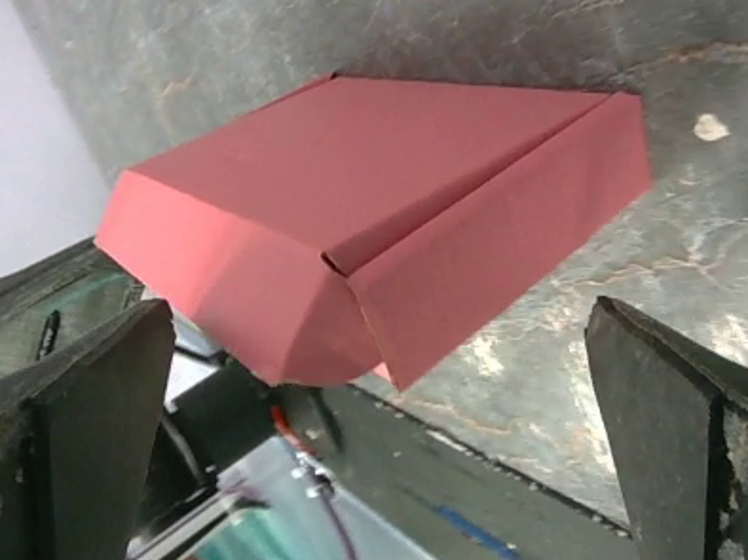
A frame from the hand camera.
Input: What's the distance from the claw tips to the paper box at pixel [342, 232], in millimetres?
Output: 23 mm
